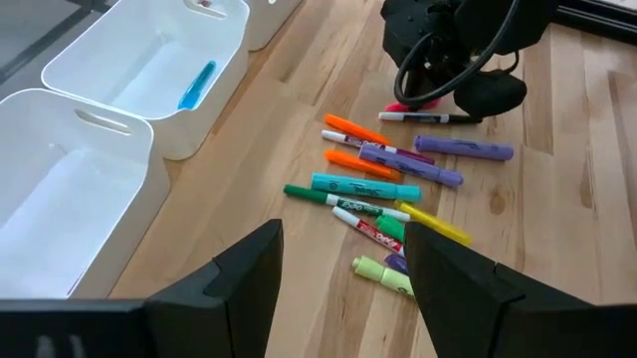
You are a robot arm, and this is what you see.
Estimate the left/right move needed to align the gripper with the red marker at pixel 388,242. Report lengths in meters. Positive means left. -0.058
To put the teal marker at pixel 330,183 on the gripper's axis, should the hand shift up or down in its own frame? down
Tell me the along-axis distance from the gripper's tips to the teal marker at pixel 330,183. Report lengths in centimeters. 23.0
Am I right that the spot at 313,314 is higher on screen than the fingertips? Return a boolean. False
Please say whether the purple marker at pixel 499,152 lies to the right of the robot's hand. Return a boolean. True
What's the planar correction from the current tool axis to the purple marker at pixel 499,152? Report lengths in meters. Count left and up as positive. -0.205, -0.043
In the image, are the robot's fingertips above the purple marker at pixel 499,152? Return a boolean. False
